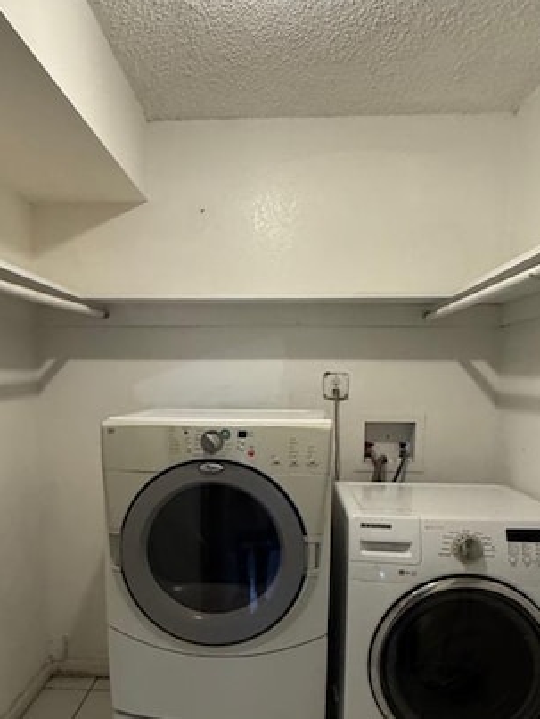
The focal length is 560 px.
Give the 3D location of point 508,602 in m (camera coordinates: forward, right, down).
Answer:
(1.47, 0.64, 0.67)

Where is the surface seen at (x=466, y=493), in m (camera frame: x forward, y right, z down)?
(1.91, 0.66, 0.48)

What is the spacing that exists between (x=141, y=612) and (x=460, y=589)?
2.96 ft

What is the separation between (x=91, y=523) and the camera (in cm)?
229

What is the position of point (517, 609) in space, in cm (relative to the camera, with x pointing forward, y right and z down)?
(146, 67, 69)

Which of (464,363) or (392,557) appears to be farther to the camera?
(464,363)

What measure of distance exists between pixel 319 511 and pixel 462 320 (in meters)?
1.19

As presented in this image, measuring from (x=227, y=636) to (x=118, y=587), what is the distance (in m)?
0.35

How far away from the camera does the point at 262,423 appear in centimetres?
156

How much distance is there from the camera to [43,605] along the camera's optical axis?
224 cm

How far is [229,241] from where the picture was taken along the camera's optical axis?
7.78ft

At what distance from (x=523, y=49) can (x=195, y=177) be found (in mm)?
1163

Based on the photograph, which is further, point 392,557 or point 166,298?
point 166,298

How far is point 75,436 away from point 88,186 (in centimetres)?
97

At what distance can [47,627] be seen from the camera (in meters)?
2.24

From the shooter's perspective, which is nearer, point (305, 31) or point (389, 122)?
point (305, 31)

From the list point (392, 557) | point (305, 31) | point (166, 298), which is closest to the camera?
point (392, 557)

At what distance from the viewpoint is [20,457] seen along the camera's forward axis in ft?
7.02

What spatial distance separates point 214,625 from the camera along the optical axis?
4.91 feet

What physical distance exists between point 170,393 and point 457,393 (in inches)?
46.2

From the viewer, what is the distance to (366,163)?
239cm

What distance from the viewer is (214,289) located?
2339 millimetres

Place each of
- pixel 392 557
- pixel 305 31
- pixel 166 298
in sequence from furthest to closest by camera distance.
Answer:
pixel 166 298 → pixel 305 31 → pixel 392 557
